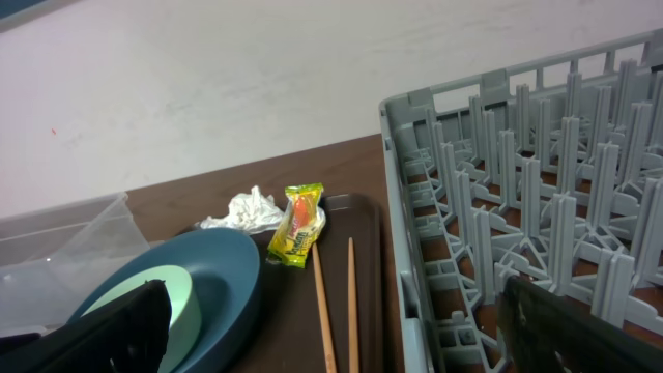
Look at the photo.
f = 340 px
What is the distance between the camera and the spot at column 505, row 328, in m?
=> 0.093
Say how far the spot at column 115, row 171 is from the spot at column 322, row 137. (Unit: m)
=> 0.459
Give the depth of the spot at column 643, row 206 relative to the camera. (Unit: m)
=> 0.211
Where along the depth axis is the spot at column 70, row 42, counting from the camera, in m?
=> 0.582
